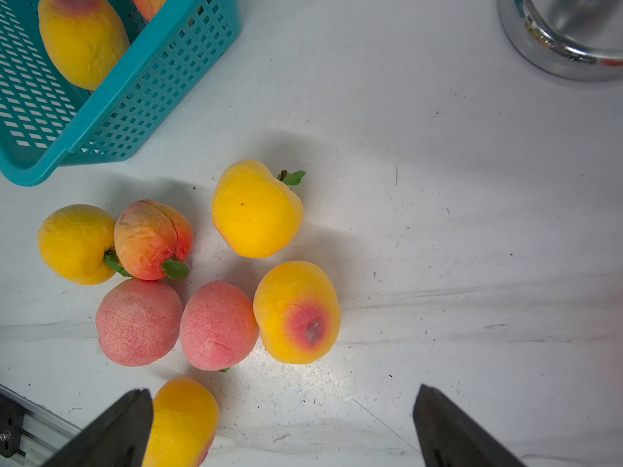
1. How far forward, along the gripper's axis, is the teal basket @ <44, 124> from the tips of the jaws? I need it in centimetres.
23.2 cm
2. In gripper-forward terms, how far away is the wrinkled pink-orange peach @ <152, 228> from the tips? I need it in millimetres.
165 mm
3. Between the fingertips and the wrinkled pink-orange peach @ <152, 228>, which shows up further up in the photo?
the wrinkled pink-orange peach @ <152, 228>
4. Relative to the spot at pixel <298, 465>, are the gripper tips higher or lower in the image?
higher
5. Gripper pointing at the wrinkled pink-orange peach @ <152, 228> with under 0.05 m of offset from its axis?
no
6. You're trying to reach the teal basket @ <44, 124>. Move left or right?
left
